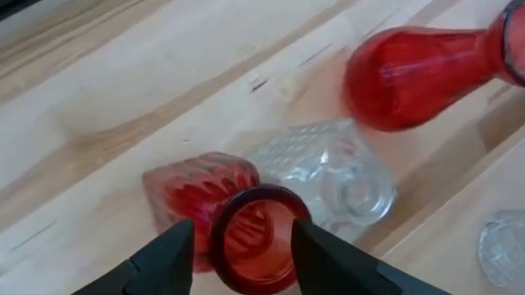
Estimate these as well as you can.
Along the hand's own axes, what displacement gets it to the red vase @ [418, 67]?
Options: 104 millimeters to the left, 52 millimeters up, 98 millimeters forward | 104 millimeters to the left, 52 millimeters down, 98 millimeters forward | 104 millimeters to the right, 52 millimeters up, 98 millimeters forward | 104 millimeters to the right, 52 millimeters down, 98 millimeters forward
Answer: 104 millimeters to the right, 52 millimeters up, 98 millimeters forward
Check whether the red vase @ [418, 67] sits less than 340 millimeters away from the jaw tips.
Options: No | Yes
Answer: Yes
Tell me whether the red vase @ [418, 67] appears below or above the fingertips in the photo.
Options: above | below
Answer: above
